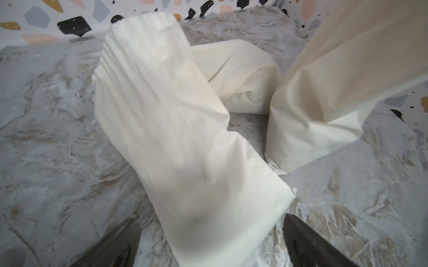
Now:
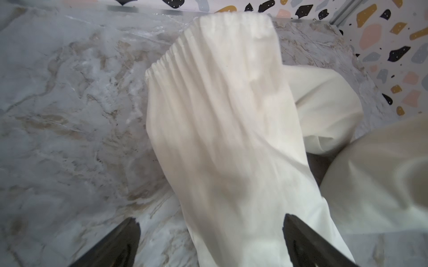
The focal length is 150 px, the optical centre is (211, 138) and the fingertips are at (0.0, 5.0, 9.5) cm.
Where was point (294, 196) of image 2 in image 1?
[202, 130]
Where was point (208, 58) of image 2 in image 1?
[123, 52]
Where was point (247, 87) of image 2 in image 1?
[162, 66]
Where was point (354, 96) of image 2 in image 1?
[264, 55]
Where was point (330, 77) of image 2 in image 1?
[238, 45]
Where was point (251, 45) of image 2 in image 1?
[157, 35]
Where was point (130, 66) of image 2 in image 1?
[90, 81]
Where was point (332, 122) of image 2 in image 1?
[245, 78]
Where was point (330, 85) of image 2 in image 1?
[239, 51]
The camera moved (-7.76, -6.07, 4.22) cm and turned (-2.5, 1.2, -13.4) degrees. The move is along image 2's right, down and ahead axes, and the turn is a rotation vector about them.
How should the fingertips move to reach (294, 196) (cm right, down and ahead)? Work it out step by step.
In image 1: (202, 130)
Lens distortion: small
With the camera's turn undone = (202, 130) rotated by (2.5, -1.2, 13.4) degrees = (202, 121)
Disparity in x = 202 - 294 = -92 px
Pixels from centre = 202 - 211 = -9 px
Depth = (focal length * move right - pixels from centre * move ahead) / disparity = (150 * (-7.76) - (-9) * 4.22) / (-92) = (-1164 - (-37.98)) / (-92) = -1126.02 / (-92) = 12.2 cm
Right of the camera ~ 6.7 cm
Down from the camera ~ 4.4 cm
From the fingertips = (right, down, depth) - fingertips = (6.7, 4.4, 12.2) - (0.0, 5.0, 9.5) = (6.7, -0.6, 2.7) cm
Between the fingers? no
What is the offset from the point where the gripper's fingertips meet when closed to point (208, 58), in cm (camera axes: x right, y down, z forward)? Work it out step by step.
In image 1: (123, 52)
Lens distortion: small
With the camera's turn undone = (123, 52) rotated by (2.5, -1.2, 13.4) degrees = (140, 23)
Disparity in x = 140 - 208 = -68 px
Pixels from centre = 140 - 211 = -71 px
Depth = (focal length * move right - pixels from centre * move ahead) / disparity = (150 * (-7.76) - (-71) * 4.22) / (-68) = (-1164 - (-299.62)) / (-68) = -864.38 / (-68) = 12.7 cm
Right of the camera ~ -0.3 cm
Down from the camera ~ -6.3 cm
From the fingertips = (right, down, depth) - fingertips = (-0.3, -6.3, 12.7) - (0.0, 5.0, 9.5) = (-0.3, -11.3, 3.2) cm
Between the fingers? no
